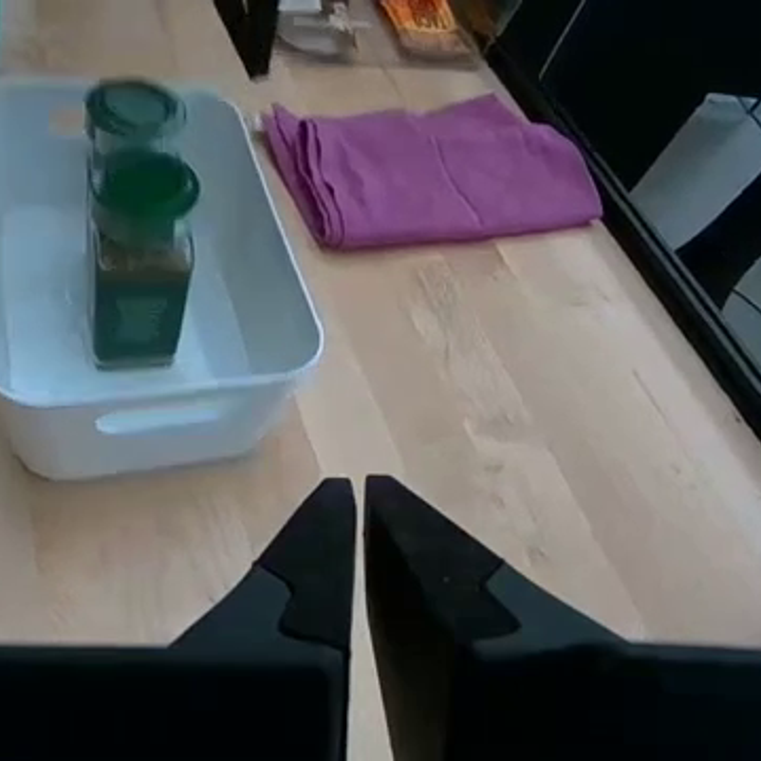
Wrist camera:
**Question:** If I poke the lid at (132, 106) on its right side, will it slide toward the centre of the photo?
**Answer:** no

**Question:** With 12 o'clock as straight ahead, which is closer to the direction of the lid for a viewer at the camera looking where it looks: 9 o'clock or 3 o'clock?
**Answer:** 9 o'clock

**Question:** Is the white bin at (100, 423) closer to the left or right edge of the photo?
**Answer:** left

